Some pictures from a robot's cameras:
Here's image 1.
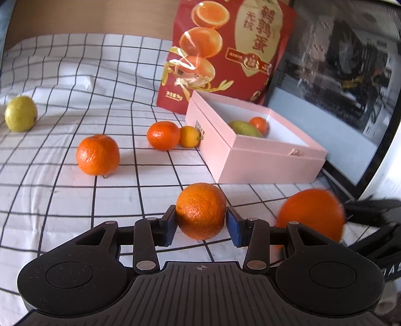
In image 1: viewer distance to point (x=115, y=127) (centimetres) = 28.1
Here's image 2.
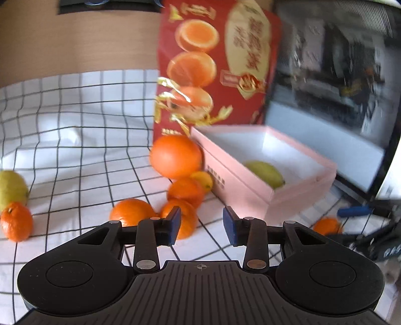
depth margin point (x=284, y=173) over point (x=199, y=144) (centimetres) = 5.6
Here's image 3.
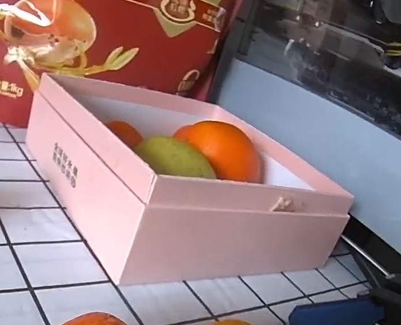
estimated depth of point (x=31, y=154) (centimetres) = 34.1
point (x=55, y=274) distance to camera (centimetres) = 20.9
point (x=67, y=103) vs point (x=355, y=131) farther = point (x=355, y=131)
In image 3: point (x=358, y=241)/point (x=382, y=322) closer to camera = point (x=382, y=322)
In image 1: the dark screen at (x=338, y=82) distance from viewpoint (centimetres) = 30.3
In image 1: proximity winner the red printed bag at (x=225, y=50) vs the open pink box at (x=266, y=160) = open pink box
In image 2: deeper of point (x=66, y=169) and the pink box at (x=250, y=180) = point (x=66, y=169)
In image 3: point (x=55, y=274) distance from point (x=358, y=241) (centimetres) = 26.3
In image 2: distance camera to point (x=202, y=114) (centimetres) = 35.0
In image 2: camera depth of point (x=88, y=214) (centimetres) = 19.5
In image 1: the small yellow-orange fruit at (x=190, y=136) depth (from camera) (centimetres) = 27.1
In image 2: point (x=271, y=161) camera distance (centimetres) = 39.3
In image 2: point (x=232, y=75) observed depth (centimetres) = 33.2
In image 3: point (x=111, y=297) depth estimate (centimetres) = 20.9
